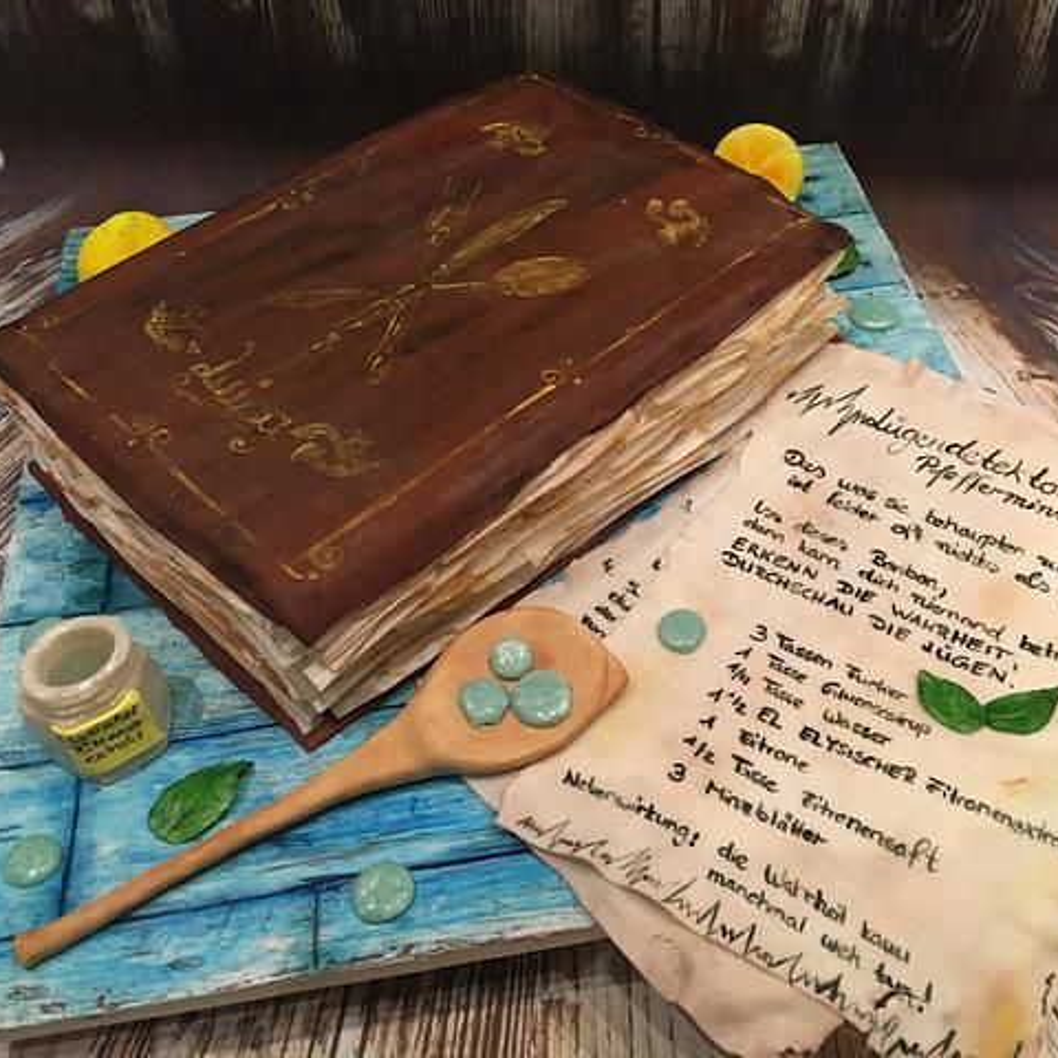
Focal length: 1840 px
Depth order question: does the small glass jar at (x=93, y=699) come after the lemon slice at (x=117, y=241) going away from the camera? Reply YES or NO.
NO
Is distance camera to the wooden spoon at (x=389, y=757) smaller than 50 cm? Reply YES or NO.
NO
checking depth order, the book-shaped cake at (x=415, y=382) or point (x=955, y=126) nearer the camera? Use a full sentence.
Depth-wise, of the book-shaped cake at (x=415, y=382) and point (x=955, y=126), the nearer is the book-shaped cake at (x=415, y=382).
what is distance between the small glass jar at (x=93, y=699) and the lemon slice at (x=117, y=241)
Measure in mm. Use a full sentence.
The distance of the small glass jar at (x=93, y=699) from the lemon slice at (x=117, y=241) is about 280 mm.
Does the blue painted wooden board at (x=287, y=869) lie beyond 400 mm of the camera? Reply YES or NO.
YES
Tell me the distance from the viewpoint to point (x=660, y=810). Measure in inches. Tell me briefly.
Point (x=660, y=810) lies at roughly 26.8 in from the camera.
